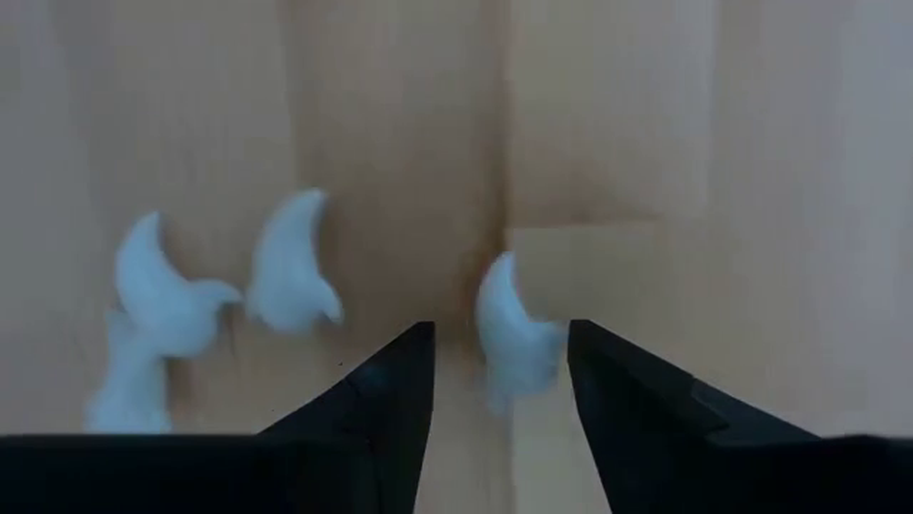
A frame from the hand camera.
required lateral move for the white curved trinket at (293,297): left
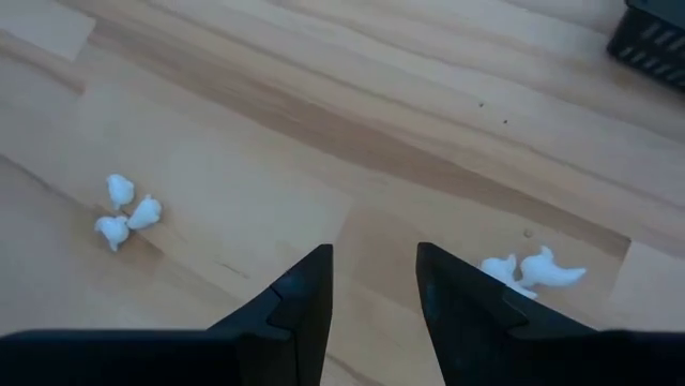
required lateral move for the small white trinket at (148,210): left
